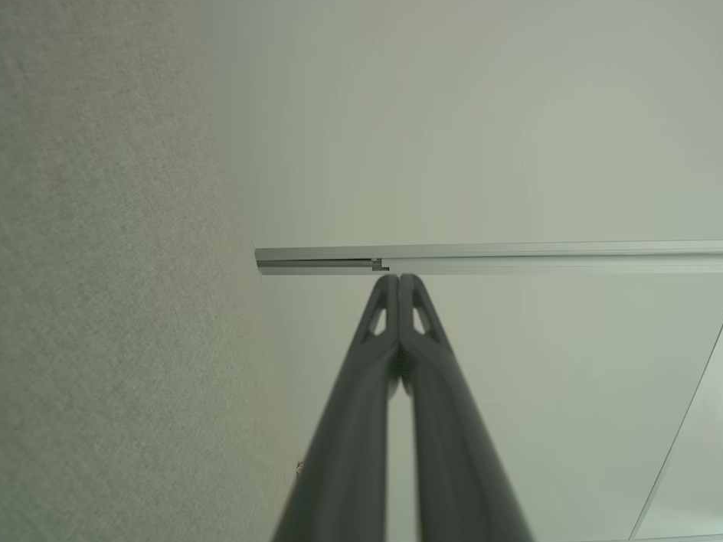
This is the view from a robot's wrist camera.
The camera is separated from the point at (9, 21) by 16.5cm.
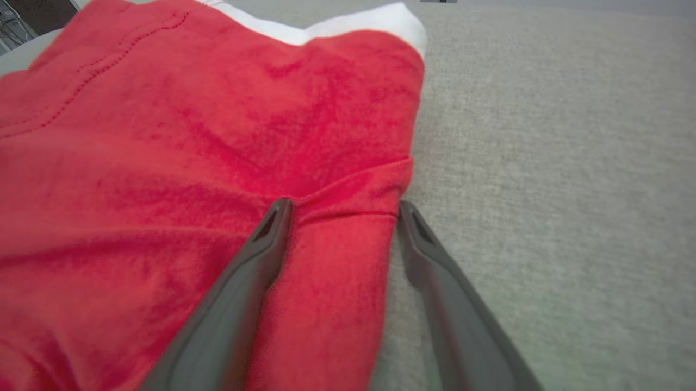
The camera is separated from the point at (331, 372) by 6.9cm.
